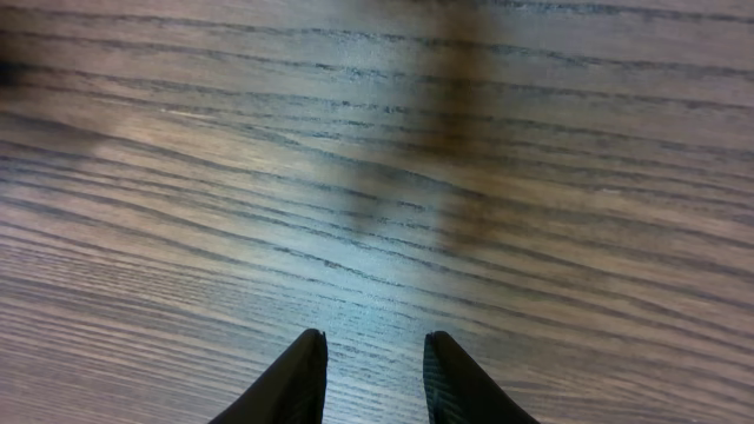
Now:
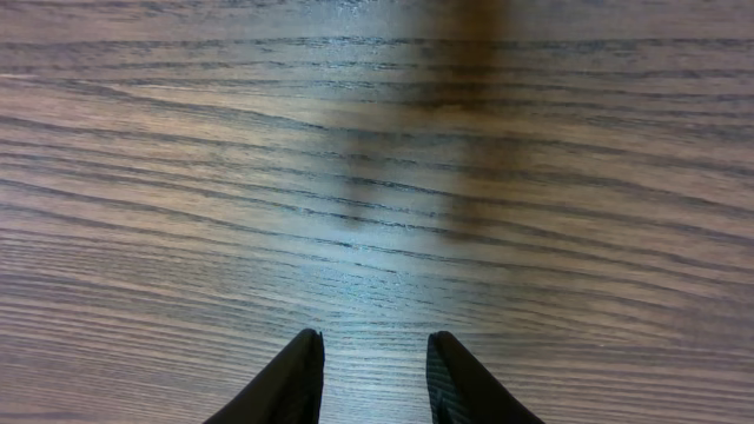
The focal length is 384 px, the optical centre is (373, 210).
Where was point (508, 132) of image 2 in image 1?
[655, 219]
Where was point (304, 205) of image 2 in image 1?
[441, 262]
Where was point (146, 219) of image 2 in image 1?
[274, 258]
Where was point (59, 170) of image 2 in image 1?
[200, 203]
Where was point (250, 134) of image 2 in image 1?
[409, 193]
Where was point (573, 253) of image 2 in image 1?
[687, 332]
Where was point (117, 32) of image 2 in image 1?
[309, 89]
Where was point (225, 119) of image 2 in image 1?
[389, 177]
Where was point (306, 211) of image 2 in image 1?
[441, 268]
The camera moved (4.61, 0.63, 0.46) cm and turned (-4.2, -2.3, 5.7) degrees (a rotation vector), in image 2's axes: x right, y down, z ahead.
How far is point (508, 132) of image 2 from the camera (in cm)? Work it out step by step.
Match in image 1: (655, 219)
Lens distortion: small
Corrected for the turn = (655, 219) rotated by (4.2, 2.3, -5.7) degrees = (679, 161)
Disparity in x = 679 - 508 = 171 px
Pixels from centre = 679 - 373 = 306 px
Depth = (focal length * move right - pixels from centre * move ahead) / disparity = (384 * 4.61 - 306 * 0.46) / 171 = (1770.24 - 140.76) / 171 = 1629.48 / 171 = 9.5 cm
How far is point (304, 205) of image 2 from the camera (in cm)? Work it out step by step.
Match in image 1: (441, 262)
Lens distortion: small
Corrected for the turn = (441, 262) rotated by (4.2, 2.3, -5.7) degrees = (460, 226)
Disparity in x = 460 - 304 = 156 px
Pixels from centre = 460 - 373 = 87 px
Depth = (focal length * move right - pixels from centre * move ahead) / disparity = (384 * 4.61 - 87 * 0.46) / 156 = (1770.24 - 40.02) / 156 = 1730.22 / 156 = 11.1 cm
